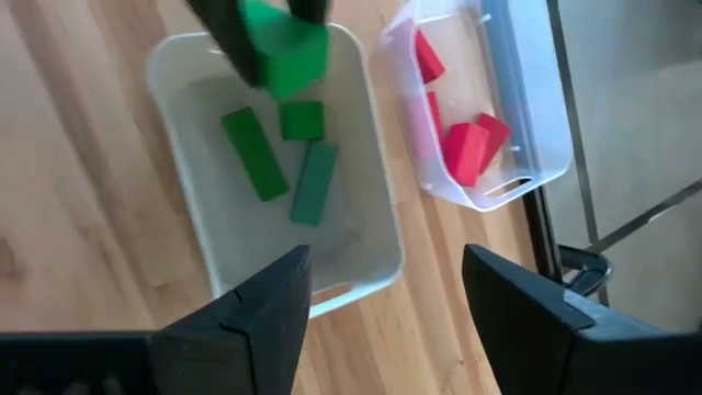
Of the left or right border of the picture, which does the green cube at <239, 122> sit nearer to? left
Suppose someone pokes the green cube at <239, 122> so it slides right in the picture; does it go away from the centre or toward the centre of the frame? toward the centre
